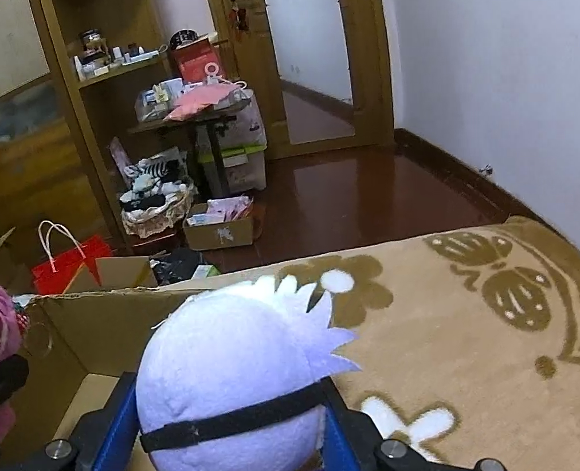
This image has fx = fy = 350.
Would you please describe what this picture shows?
A pale, fuzzy rounded object with a spiky fringe and a black band is in the foreground beside a cardboard box and a tan patterned blanket, with shelves, assorted belongings and a wooden door with a mirror-like panel in the room behind.
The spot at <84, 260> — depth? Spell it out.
Seventy-eight centimetres
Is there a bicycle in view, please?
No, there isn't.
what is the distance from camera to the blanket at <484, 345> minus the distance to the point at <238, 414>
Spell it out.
Nineteen centimetres
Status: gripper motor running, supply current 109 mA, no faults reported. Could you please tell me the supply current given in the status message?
109 mA
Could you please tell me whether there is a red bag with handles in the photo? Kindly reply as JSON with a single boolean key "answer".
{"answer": true}
